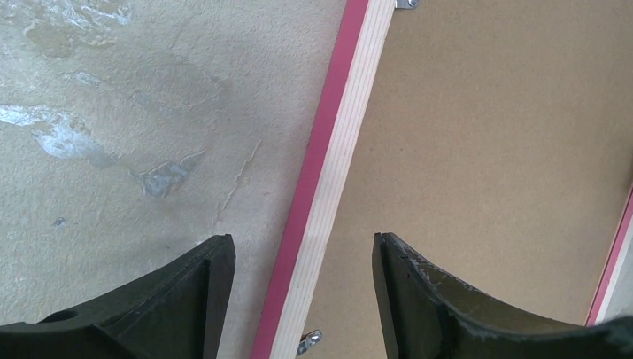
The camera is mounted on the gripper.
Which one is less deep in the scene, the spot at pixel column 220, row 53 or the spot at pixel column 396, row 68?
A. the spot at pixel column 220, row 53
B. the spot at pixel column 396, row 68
A. the spot at pixel column 220, row 53
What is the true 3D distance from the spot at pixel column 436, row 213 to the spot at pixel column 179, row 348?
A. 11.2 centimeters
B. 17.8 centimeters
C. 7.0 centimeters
B. 17.8 centimeters
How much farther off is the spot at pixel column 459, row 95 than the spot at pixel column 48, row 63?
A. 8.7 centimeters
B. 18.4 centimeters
A. 8.7 centimeters
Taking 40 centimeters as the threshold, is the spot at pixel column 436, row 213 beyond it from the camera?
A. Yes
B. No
B. No
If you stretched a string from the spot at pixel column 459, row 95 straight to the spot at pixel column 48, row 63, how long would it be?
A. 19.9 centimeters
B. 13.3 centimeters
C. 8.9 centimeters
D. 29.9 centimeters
A. 19.9 centimeters
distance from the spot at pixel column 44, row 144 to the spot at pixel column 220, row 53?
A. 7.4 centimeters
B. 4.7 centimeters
A. 7.4 centimeters
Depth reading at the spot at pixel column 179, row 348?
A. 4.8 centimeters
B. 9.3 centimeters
B. 9.3 centimeters
